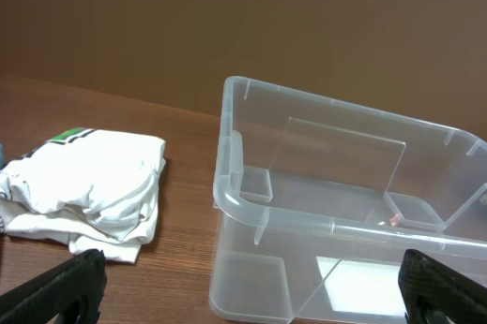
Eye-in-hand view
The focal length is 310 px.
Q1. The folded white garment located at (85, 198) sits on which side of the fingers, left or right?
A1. left

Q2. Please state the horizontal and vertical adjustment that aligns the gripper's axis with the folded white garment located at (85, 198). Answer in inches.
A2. left 6.0 inches, down 3.2 inches

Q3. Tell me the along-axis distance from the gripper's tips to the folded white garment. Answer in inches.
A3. about 6.2 inches

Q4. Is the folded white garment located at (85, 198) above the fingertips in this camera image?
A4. yes

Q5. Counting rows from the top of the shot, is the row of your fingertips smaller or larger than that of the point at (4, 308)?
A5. smaller

